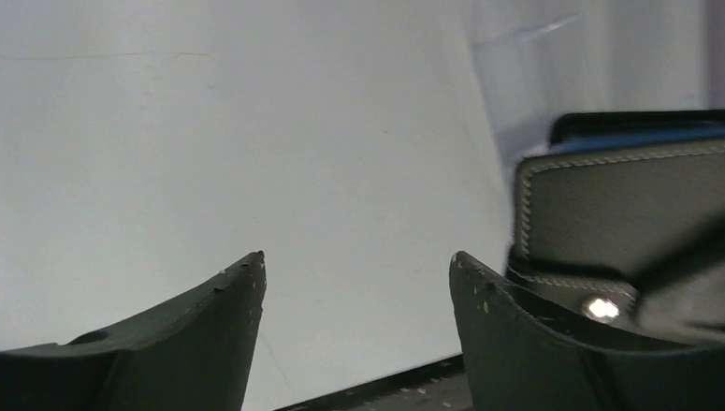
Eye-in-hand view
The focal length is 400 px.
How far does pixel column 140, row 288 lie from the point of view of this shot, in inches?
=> around 12.2 inches
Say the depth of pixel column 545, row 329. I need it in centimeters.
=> around 7.7 centimeters
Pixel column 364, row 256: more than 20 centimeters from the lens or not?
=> yes
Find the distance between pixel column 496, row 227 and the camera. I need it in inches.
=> around 17.9 inches
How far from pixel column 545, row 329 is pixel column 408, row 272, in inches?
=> around 13.2 inches
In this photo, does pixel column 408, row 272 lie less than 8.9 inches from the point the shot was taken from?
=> no
